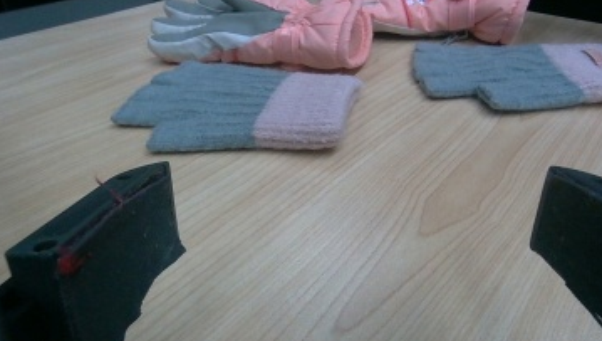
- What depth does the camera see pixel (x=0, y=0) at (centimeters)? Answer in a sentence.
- That's 102.5 centimeters.
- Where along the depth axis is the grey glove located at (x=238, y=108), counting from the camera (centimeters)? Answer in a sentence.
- The grey glove located at (x=238, y=108) sits about 23.7 centimeters away.
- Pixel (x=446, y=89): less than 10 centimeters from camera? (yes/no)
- no
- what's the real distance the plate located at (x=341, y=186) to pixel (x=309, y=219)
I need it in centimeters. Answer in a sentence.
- I can't see the plate here.
